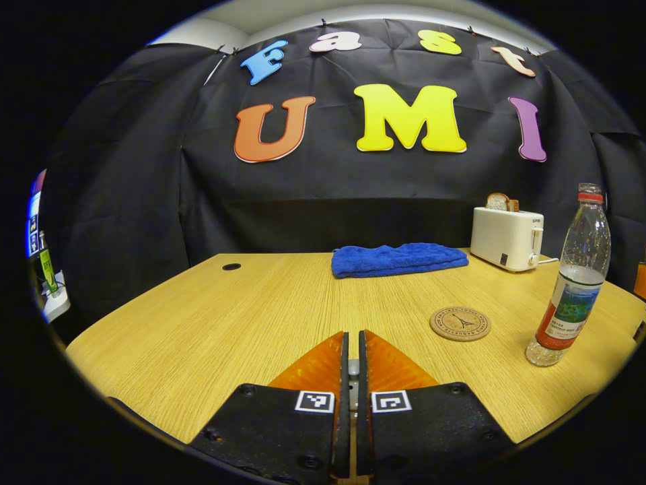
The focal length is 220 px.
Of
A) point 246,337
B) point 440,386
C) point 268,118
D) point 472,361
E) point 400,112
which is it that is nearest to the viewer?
point 440,386

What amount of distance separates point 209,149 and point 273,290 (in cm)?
67.5

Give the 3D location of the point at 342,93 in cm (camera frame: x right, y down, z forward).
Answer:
(4.1, -57.7, 57.0)

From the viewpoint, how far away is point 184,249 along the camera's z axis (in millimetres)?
734

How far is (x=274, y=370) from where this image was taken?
192 mm

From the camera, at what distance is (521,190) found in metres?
0.467

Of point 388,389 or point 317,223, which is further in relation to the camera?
point 317,223

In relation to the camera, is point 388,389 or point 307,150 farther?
point 307,150

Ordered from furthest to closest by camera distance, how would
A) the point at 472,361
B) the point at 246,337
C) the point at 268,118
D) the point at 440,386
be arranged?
the point at 268,118, the point at 246,337, the point at 472,361, the point at 440,386

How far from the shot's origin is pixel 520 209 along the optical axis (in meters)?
0.483

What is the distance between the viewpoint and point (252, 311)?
12.88 inches

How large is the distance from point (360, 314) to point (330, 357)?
0.690 ft

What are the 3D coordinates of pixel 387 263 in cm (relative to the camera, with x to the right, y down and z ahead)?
(14.6, 5.5, 46.8)

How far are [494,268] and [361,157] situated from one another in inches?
20.26

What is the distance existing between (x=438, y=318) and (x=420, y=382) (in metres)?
0.223

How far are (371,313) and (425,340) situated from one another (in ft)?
0.333

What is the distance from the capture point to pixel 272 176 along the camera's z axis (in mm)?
657

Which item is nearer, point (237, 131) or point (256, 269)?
point (256, 269)

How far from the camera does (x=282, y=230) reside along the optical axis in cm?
68.5

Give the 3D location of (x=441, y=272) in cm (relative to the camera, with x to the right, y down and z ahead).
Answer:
(27.2, 7.9, 43.8)

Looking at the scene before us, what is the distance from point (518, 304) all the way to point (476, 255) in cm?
30.4

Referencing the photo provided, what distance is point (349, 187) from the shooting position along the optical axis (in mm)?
609

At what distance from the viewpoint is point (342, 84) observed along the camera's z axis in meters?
0.561
